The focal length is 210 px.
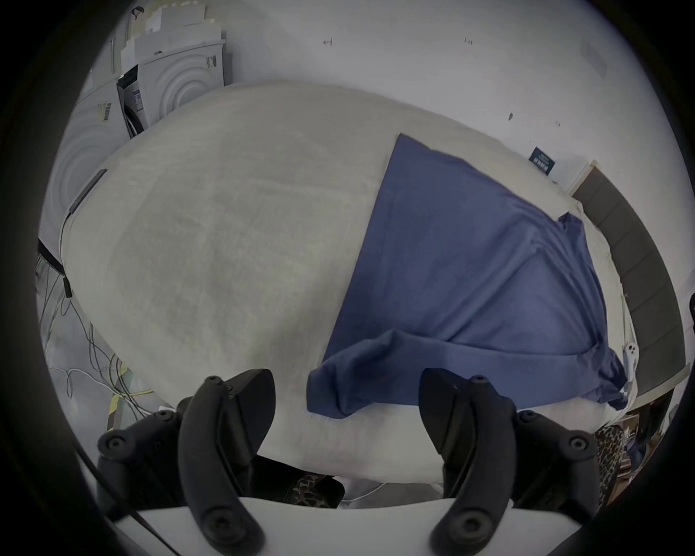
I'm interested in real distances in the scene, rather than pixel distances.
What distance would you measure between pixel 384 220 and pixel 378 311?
105mm

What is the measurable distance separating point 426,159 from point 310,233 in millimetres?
278

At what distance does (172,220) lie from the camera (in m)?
0.18

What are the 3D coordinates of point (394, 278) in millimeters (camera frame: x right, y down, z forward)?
(41, -1, 179)

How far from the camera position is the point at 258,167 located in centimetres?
23.8

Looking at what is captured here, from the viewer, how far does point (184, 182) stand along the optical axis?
0.693 feet

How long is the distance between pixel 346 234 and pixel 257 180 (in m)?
0.14

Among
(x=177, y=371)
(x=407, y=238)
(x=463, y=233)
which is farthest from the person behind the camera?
(x=463, y=233)

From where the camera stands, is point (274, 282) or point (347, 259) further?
point (347, 259)

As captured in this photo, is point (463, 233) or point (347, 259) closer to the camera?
point (347, 259)

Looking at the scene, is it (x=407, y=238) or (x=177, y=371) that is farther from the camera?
(x=407, y=238)

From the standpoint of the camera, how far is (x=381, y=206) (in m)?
0.23

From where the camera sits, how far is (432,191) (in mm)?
262

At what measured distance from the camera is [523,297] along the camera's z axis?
7.58 inches

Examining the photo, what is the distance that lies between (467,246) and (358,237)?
13.5 centimetres

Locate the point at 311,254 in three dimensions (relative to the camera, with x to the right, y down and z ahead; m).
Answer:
(-0.033, -0.022, 0.181)

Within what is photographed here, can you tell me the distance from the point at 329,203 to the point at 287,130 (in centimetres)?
23.2

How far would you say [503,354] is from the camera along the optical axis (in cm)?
15.7

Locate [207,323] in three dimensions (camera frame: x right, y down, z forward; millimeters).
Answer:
(-111, 35, 136)

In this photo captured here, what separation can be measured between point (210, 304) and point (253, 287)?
4.0 cm

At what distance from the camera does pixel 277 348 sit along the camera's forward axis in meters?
0.14

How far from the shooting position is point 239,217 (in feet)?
0.63

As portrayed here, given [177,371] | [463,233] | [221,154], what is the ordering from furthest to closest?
[221,154], [463,233], [177,371]
